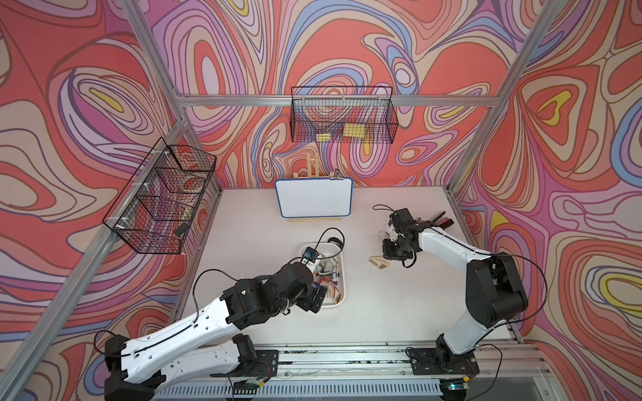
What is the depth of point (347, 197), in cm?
98.8
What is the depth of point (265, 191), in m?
0.96
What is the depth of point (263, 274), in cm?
52.4
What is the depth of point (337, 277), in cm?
89.1
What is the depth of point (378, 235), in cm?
104.2
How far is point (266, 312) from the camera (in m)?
0.47
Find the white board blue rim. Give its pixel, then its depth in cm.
(305, 197), 98.5 cm
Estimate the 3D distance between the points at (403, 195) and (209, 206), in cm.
96.6
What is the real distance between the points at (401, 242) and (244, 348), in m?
0.54
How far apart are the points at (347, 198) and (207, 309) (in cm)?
66.2
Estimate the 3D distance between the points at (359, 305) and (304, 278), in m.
0.44
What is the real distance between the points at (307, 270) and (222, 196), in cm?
83.3
